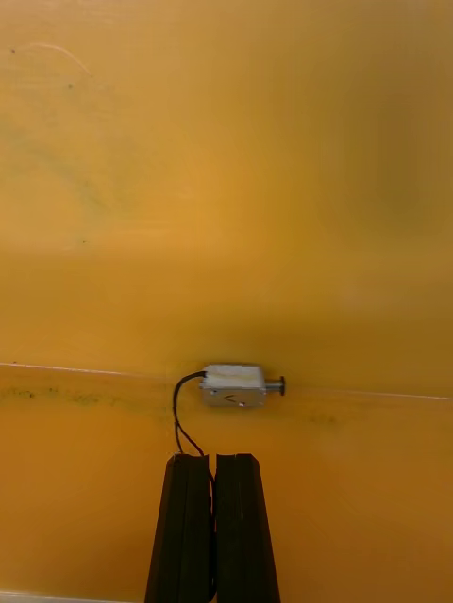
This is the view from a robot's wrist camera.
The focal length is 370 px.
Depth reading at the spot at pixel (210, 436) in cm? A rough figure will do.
Approximately 12 centimeters.
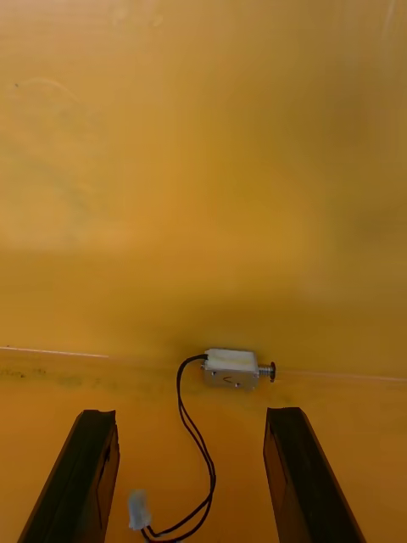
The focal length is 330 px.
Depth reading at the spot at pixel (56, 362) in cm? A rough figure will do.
Approximately 14 centimeters.
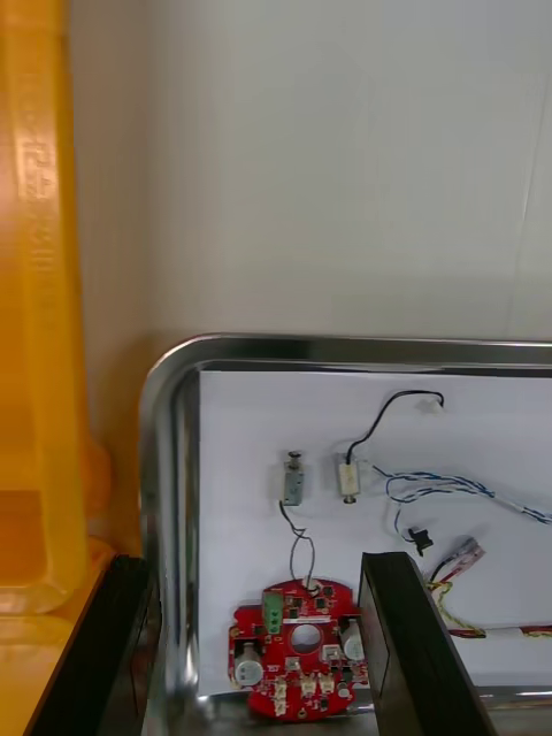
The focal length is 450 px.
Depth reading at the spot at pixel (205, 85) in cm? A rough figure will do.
Approximately 21 centimeters.
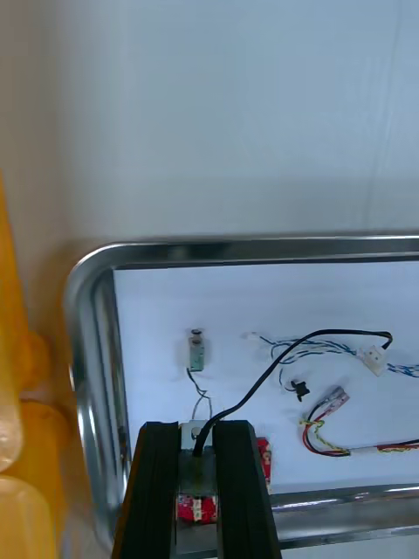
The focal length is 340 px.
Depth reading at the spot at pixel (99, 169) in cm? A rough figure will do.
Approximately 20 centimeters.
